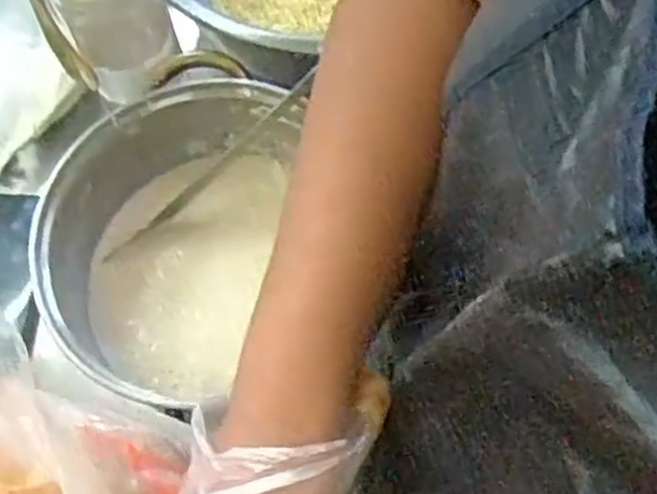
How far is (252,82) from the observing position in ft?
1.924

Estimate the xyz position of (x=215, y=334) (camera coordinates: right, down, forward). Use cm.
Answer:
(-8.4, 6.6, 59.0)

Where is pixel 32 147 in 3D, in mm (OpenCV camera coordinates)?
(-264, -87, 724)

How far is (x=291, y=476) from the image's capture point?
30.5cm

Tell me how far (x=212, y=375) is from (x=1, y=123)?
1.126ft

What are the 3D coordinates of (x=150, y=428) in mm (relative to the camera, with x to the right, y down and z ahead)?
(-100, 102, 442)

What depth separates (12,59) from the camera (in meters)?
0.703

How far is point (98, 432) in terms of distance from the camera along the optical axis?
16.50 inches

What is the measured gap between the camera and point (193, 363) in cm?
58.1

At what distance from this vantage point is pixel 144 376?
569mm

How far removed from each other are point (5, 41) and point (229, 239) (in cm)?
27.3

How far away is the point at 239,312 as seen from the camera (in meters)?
0.599

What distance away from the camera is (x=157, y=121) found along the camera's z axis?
58.3 cm

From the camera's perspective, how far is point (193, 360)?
22.89 inches
